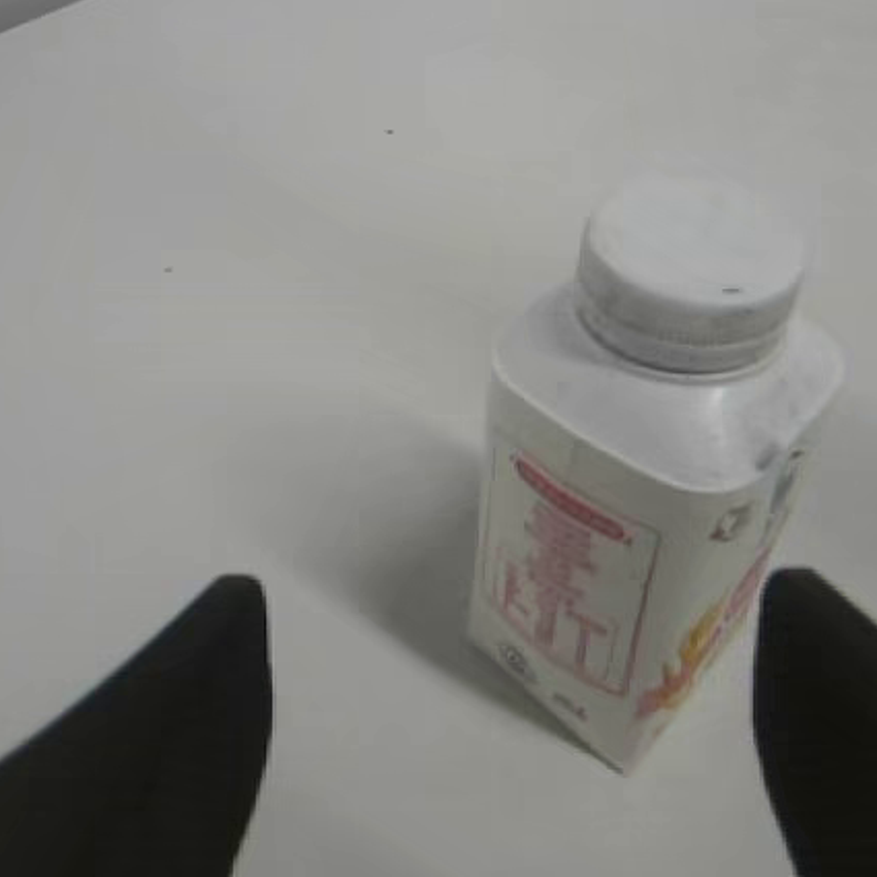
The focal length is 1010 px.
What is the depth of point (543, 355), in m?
0.169
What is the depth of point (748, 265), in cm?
15.9
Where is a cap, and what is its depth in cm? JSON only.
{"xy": [690, 273], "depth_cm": 15.8}
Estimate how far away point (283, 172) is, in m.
0.372
